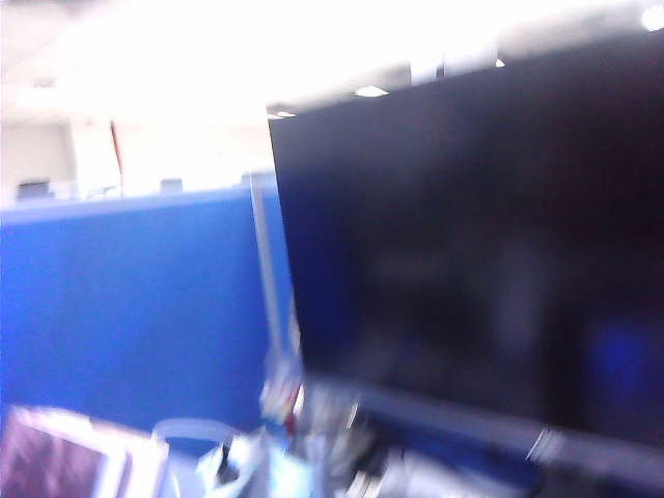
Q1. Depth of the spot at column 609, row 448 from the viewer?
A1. 1.4 ft.

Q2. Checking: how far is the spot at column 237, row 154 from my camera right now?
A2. 15.1 ft.

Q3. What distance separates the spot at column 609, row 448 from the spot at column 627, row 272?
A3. 0.5 ft.

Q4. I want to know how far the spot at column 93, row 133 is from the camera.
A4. 13.0 ft.

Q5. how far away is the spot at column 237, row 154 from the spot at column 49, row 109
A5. 5.2 ft.

